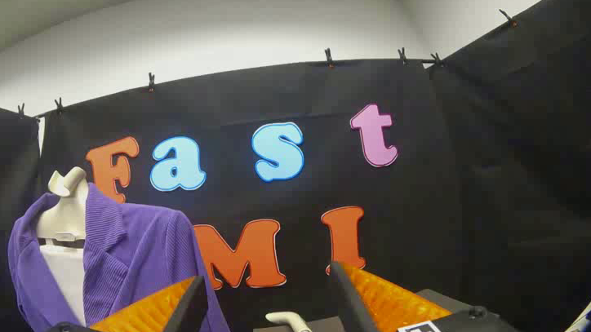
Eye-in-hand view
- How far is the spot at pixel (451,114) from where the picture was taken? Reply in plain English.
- It's about 45.3 in away.
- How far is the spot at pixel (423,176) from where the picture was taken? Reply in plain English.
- It's about 43.0 in away.
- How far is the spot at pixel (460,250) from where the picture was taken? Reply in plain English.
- It's about 40.9 in away.
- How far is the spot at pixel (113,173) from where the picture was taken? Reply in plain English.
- It's about 36.2 in away.
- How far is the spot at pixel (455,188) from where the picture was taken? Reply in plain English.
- It's about 43.2 in away.
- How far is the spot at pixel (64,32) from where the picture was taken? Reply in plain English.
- It's about 44.6 in away.
